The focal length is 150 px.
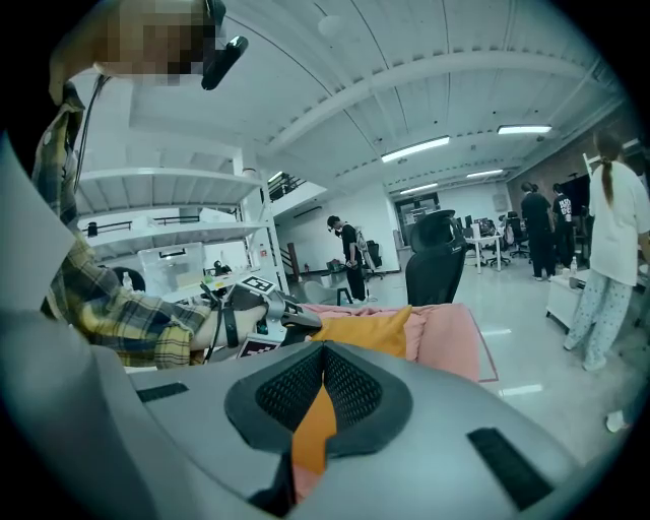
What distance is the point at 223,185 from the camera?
110.2 centimetres

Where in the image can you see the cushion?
(368, 331)

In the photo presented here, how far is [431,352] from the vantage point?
31.0cm

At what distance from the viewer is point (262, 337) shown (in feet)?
0.70

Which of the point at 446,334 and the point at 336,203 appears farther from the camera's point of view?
the point at 336,203

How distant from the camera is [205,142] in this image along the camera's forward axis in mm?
1211

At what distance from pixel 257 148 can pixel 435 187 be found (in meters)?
4.94

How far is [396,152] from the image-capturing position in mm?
2131

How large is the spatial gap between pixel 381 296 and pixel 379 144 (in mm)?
2954

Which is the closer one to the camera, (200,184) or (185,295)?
(185,295)

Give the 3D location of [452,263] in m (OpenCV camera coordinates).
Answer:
(0.594, 0.000, 0.606)

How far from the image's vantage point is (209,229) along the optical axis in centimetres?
90.4

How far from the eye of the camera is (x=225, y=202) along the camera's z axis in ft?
4.74

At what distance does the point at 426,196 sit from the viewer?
4142mm

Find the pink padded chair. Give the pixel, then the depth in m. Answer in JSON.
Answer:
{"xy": [451, 340], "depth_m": 0.283}

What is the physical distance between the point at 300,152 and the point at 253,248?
6.480ft

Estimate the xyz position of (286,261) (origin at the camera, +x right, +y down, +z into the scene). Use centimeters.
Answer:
(-123.8, -6.1, 466.4)

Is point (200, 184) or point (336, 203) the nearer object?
point (200, 184)

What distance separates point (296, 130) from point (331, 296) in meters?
2.16
